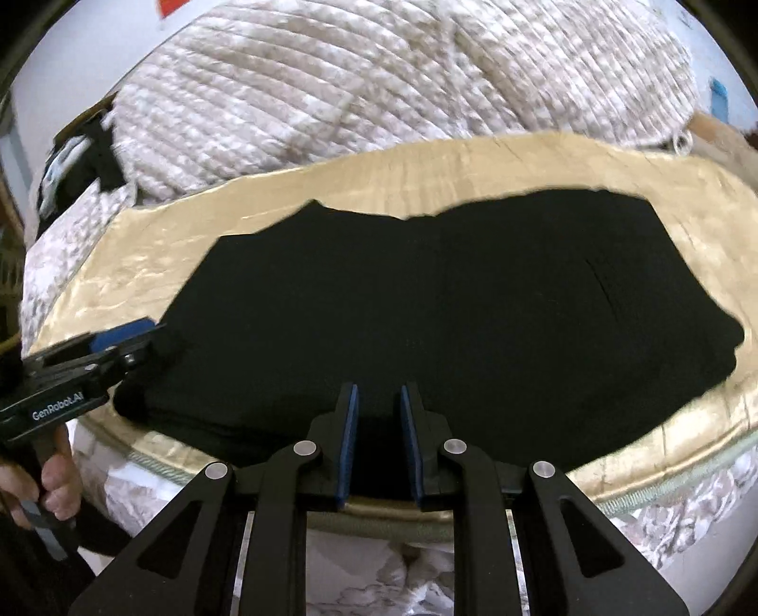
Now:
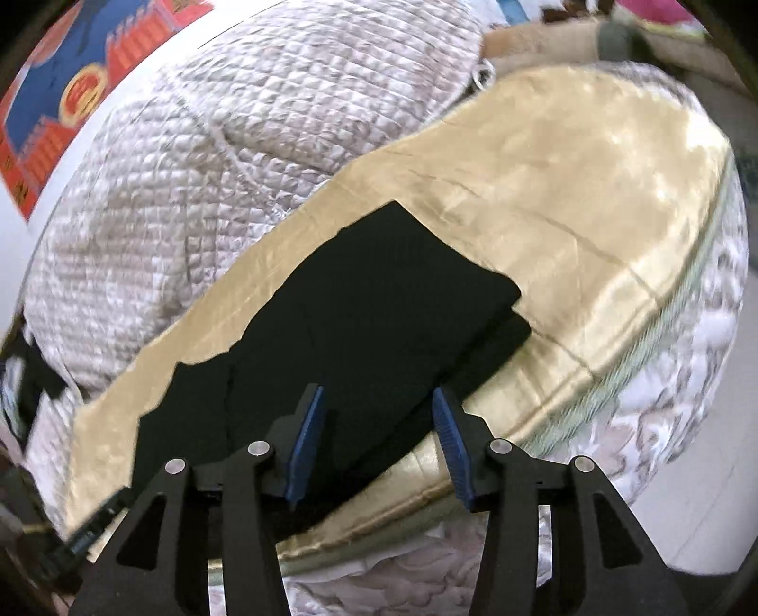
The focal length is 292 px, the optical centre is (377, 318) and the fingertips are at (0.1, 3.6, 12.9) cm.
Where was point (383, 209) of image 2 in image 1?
[637, 201]
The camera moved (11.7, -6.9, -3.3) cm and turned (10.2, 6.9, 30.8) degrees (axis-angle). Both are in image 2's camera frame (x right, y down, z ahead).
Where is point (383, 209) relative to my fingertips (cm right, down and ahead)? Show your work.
In image 1: (637, 201)
Lens distortion: too large to triangulate
Estimated depth ≈ 22.6 cm
Right of the camera ≈ 0.6 cm
Down from the camera ≈ -8.8 cm
Offset = (right, down, depth) − fingertips = (0.6, -8.8, 22.6) − (0.1, 3.6, 12.9) = (0.5, -12.4, 9.7) cm
Would closing now pinch that exact spot? no
